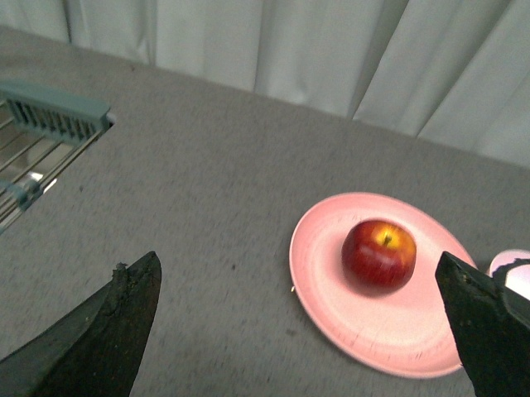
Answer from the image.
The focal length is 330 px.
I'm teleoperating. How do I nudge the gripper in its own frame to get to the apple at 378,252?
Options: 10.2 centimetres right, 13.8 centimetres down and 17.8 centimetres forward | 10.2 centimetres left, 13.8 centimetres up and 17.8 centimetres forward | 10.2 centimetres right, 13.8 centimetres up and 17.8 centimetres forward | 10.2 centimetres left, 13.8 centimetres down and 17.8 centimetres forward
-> 10.2 centimetres right, 13.8 centimetres down and 17.8 centimetres forward
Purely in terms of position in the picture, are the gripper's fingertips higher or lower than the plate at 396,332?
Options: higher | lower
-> higher
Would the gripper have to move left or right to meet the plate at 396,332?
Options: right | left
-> right
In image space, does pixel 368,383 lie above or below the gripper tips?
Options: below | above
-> below
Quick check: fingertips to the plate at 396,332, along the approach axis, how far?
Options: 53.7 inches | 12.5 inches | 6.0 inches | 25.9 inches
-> 6.0 inches
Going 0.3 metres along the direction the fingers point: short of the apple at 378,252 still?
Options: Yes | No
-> No
